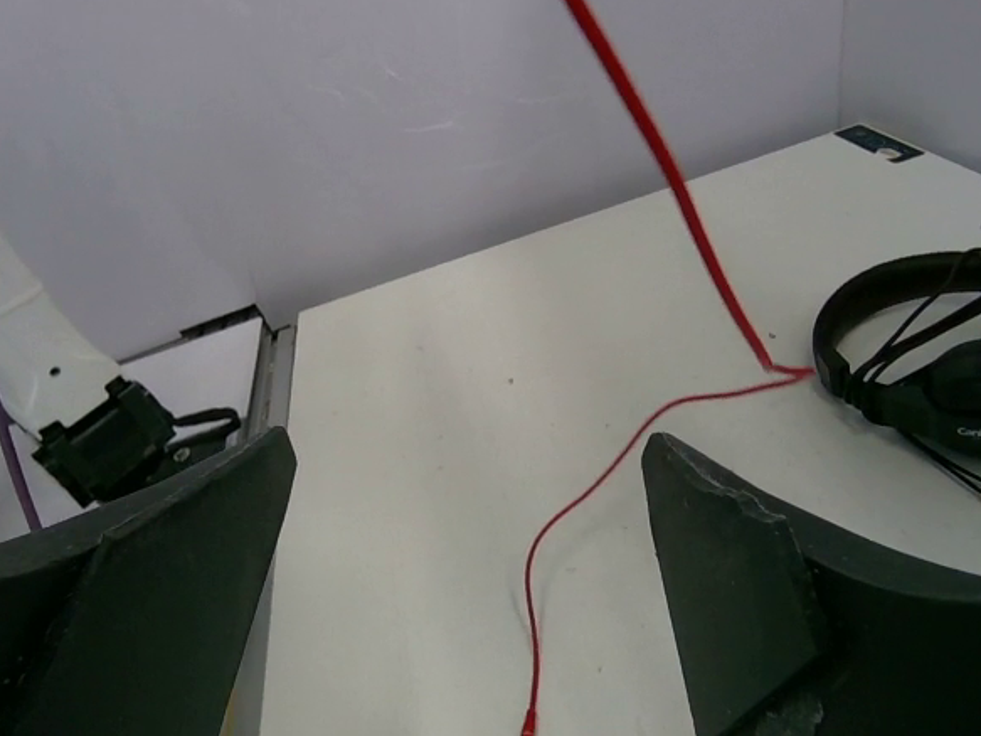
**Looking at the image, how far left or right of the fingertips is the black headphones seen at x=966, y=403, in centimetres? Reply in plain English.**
Maybe 27.1 centimeters to the right.

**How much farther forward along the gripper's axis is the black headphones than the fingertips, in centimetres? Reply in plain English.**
That'd be 13.9 centimeters.

